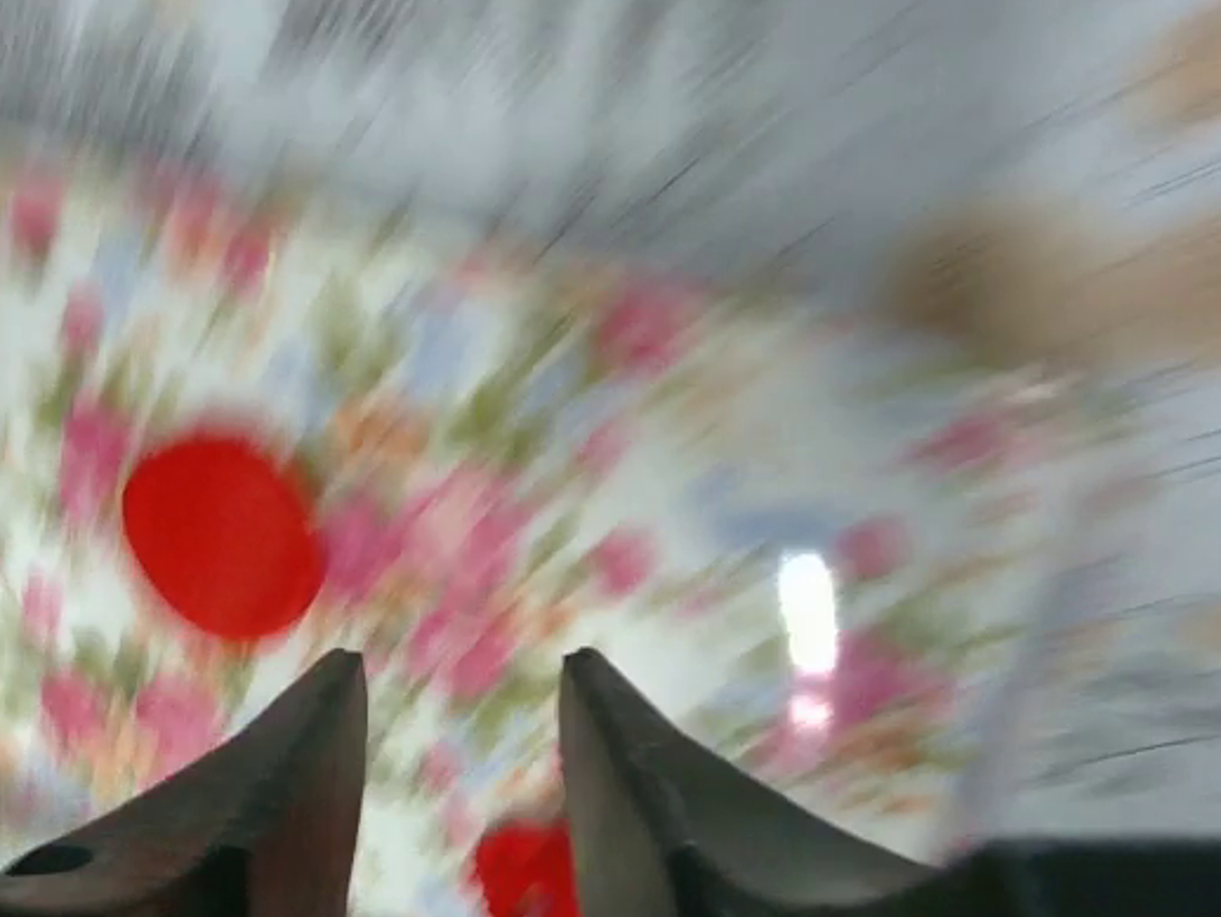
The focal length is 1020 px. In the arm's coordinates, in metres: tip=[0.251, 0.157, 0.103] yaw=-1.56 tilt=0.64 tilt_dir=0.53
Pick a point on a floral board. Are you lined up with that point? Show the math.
Floral board: pixel (654, 470)
Spot straight below the gripper: (612, 495)
Error right in the picture ≈ 0.010 m
Error up in the picture ≈ 0.007 m
Picture right, in the arm's axes = (cos(yaw), sin(yaw)) = (cos(-1.56), sin(-1.56)) = (0.011, -1.000)
Picture up, in the arm's axes = (-sin(yaw), cos(yaw)) = (1.000, 0.011)
Move = error right × picture right + error up × picture up = 0.010 × (0.011, -1.000) + 0.007 × (1.000, 0.011) = (0.007, -0.010) m
New position = tip + move = (0.251, 0.157) + (0.007, -0.010) = (0.258, 0.147) m
Distance to move = √(0.007² + (-0.010)²) = 0.012 m
Lined up (within 0.02 m)? 0.012 < 0.02, so yes
